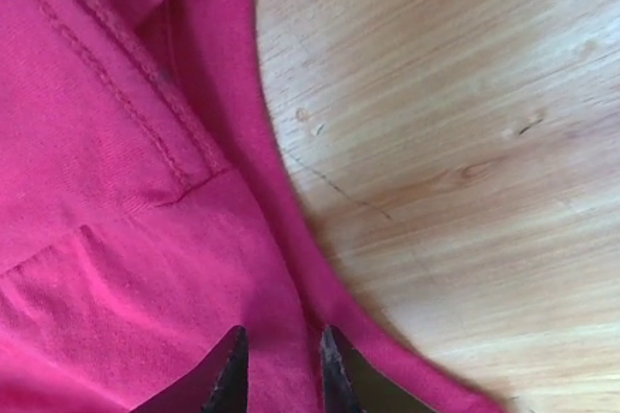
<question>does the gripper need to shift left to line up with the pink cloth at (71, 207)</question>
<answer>Yes.</answer>
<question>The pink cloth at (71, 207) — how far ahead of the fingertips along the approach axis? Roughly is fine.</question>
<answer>0.02 m.</answer>
